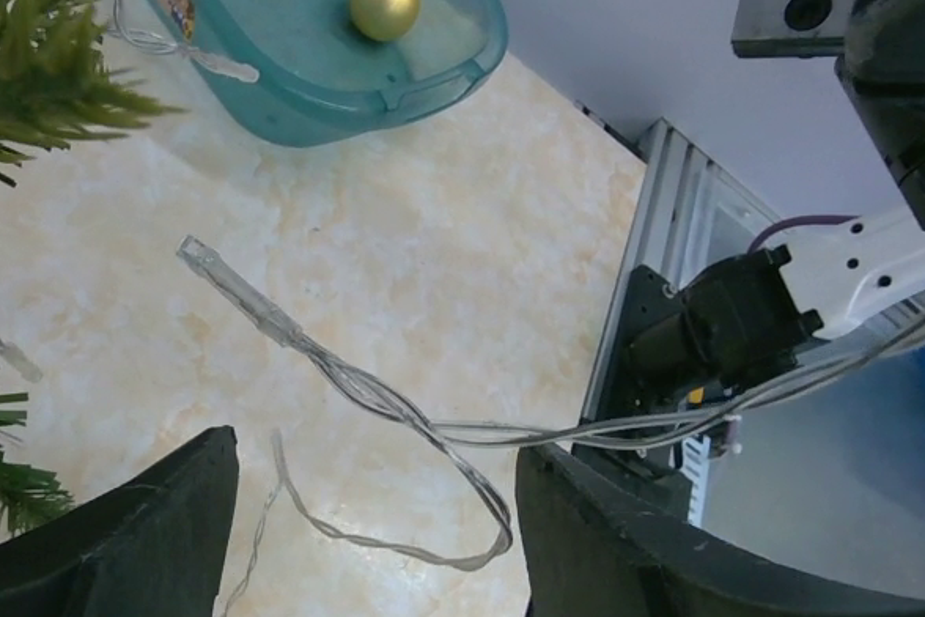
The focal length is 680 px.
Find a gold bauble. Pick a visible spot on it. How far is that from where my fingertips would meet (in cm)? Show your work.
Where the fingertips would meet: pixel (369, 450), depth ≈ 14.9 cm
Gold bauble: pixel (379, 14), depth ≈ 53.4 cm
Ahead = object depth − fingertip depth = 53.4 − 14.9 = 38.5 cm
Right of the fingertips ≈ 0.8 cm
Down from the fingertips ≈ -29.3 cm
Straight-line distance = √(ahead² + right² + down²) = √(38.5² + 0.8² + (-29.3)²) = 48.4 cm
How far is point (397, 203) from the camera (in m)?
0.52
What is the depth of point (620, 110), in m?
0.74
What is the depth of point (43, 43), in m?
0.07
